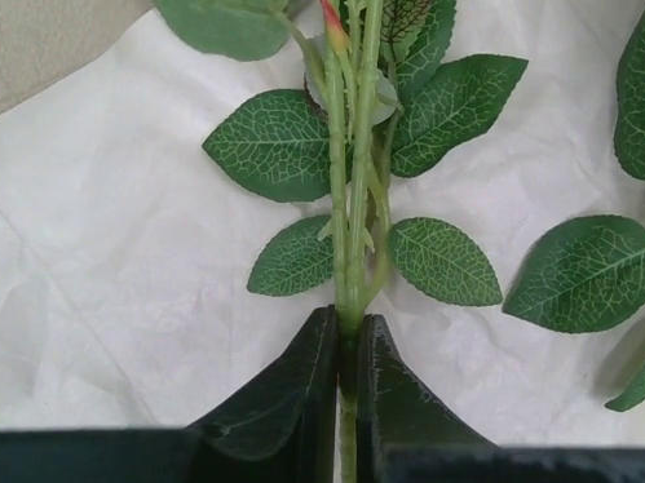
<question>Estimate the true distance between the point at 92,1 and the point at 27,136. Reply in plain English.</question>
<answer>It comes to 41 millimetres.</answer>
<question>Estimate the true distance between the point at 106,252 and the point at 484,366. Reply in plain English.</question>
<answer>It comes to 110 millimetres.</answer>
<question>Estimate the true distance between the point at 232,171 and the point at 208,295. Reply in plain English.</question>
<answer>It comes to 35 millimetres.</answer>
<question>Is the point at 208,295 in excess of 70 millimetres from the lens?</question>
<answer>Yep</answer>
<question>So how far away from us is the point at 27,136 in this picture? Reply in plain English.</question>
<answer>Close to 160 millimetres.</answer>
